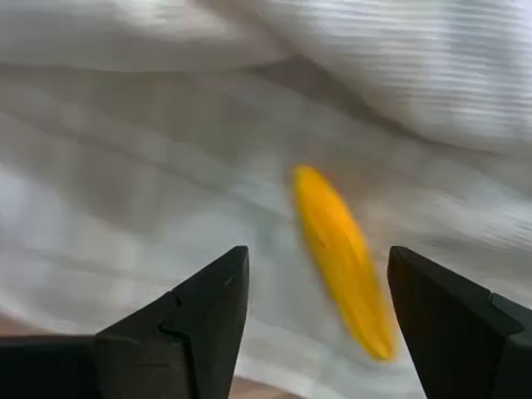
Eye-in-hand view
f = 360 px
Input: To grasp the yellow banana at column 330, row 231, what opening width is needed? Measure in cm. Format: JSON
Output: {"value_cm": 1.5}
